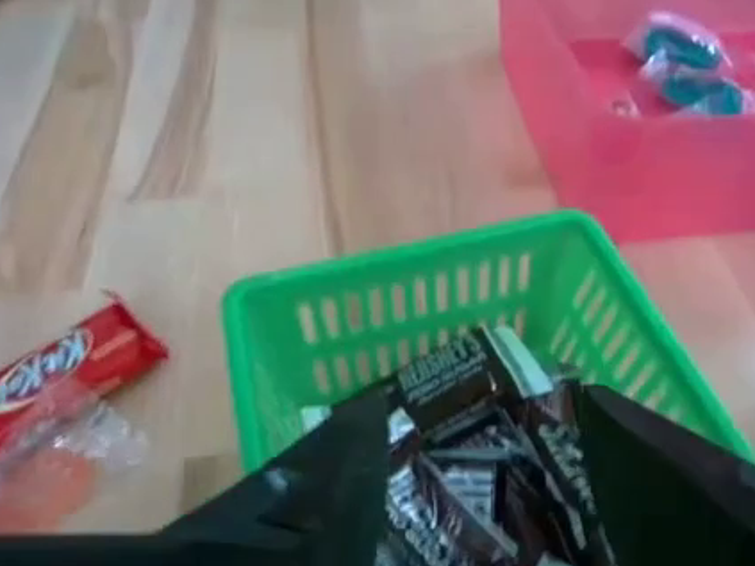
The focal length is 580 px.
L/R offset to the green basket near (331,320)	left: 4.5 cm
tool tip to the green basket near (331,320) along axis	6.7 cm
